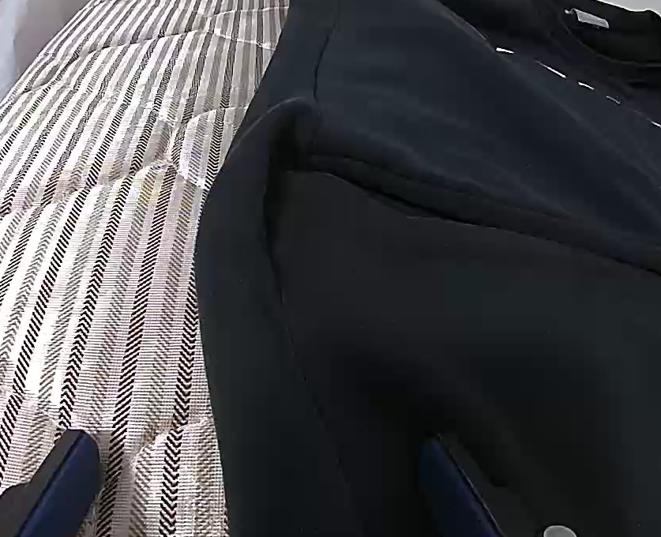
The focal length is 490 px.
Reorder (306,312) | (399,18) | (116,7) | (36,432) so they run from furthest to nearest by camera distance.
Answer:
(116,7) > (399,18) > (306,312) > (36,432)

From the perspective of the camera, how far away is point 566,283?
0.16 m

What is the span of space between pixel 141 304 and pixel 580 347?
13.7 centimetres

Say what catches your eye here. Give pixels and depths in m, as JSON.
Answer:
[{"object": "striped mattress", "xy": [79, 267], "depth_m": 0.135}]

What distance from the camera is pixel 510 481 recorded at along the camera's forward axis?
111 millimetres

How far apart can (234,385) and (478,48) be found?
19.1cm

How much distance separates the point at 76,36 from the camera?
0.825ft

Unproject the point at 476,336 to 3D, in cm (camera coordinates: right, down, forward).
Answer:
(4.3, 1.9, 13.8)

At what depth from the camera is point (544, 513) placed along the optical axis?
106mm

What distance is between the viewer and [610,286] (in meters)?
0.16

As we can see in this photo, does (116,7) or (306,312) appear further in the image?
(116,7)

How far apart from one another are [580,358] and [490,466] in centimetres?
5.3

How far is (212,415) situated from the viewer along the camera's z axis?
4.43 inches

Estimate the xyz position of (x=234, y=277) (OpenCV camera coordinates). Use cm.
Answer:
(-2.6, 0.2, 13.1)

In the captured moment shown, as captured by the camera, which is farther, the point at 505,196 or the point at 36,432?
the point at 505,196

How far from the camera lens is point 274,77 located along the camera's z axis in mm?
203

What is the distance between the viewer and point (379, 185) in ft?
0.56

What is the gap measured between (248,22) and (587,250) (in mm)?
248
